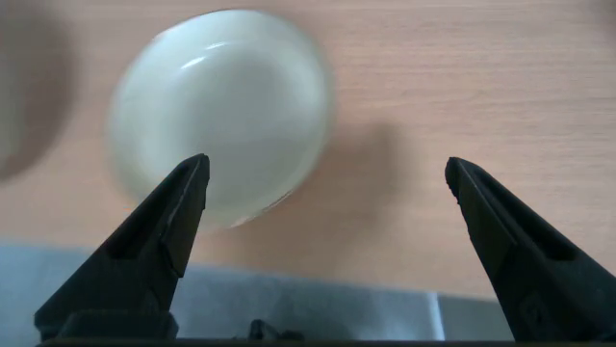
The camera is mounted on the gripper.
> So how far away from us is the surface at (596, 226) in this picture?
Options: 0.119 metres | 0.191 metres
0.191 metres
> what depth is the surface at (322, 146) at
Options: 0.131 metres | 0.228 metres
0.228 metres
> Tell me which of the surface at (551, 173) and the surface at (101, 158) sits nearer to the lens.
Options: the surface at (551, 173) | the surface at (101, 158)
the surface at (551, 173)
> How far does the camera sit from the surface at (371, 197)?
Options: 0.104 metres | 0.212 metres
0.212 metres
